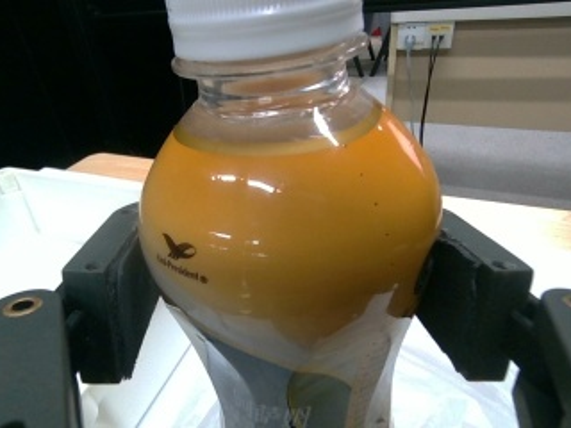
Query: Determine the distance from the bottle near <291, 223> to pixel <530, 143>. Roughly is fine. Tell me briefly.
Result: Straight-line distance, the bottle near <291, 223> to pixel <530, 143>: 229 centimeters.
Query: Checking: how far is pixel <156, 102> from pixel <49, 254>? Roughly is fine. Answer in a sentence.
Result: Pixel <156, 102> and pixel <49, 254> sit about 116 centimeters from each other.
Query: What distance is the bottle near <291, 223> from the camera at? Roughly is fine. Answer in a sentence.
Result: From the look of it, the bottle near <291, 223> is 6 centimeters from the camera.
Query: Depth-wise, which is further back, pixel <530, 143> or pixel <156, 102>? Answer in a sentence.
Result: Checking pixel <530, 143> against pixel <156, 102>, the farther from the camera turns out to be pixel <530, 143>.
Query: Which is farther away in this picture, pixel <507, 116> or pixel <446, 293>? Answer in a sentence.
Result: Looking at pixel <507, 116> and pixel <446, 293>, the one further back is pixel <507, 116>.
Query: At what distance from the camera does pixel <193, 189> appear? Roughly is fine. Answer in a sentence.
Result: Seen from the camera, pixel <193, 189> lies at a depth of 7 centimeters.
